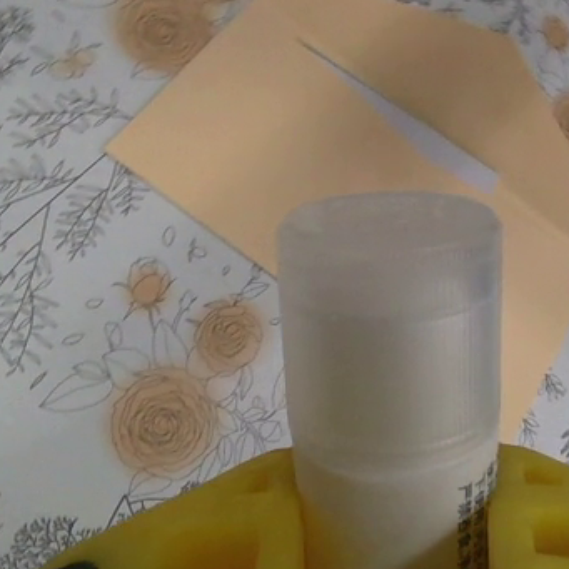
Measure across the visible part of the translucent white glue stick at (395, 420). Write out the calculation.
Physical span ≈ 2.4 cm
Edges: (289, 420), (498, 420)
Span in the image = 498 - 289 = 209 px
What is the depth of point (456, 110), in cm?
33.3
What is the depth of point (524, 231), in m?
0.322
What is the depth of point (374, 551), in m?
0.070
